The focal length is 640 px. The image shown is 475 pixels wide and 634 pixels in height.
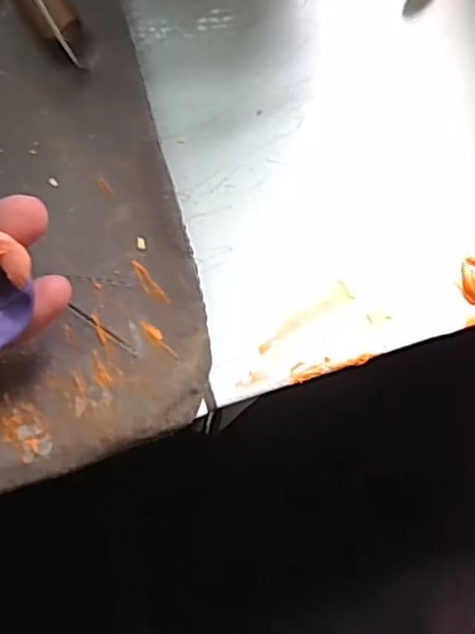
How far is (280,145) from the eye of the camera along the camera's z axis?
223 millimetres

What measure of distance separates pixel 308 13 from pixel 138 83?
0.073 meters

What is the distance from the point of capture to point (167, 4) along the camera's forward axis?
216 millimetres

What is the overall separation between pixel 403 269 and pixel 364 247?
0.015 m

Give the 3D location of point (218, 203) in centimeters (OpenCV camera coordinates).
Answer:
(-0.7, -4.0, 21.9)

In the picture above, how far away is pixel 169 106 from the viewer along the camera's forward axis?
0.215m

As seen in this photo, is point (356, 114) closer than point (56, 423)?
No

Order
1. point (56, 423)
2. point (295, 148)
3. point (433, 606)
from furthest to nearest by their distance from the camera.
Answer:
point (433, 606) → point (295, 148) → point (56, 423)

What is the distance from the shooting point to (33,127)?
0.670 feet

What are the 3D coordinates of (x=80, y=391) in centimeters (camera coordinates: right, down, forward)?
(-5.0, 2.2, 20.5)

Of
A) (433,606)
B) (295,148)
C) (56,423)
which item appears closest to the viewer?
(56,423)

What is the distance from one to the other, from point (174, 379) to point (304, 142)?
0.093 m

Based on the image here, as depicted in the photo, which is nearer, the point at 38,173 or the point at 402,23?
the point at 38,173

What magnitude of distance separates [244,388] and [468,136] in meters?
0.120

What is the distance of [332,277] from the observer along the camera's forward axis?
22.5 cm

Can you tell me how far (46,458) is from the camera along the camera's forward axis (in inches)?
7.98

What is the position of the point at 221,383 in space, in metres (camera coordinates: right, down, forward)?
(-0.006, 0.020, 0.217)

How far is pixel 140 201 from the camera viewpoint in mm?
207

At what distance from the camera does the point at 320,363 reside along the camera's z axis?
0.224 metres

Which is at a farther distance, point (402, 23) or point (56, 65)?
point (402, 23)

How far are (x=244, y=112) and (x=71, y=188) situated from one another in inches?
2.64

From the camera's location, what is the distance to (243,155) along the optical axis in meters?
0.221

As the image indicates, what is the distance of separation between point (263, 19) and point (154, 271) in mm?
101
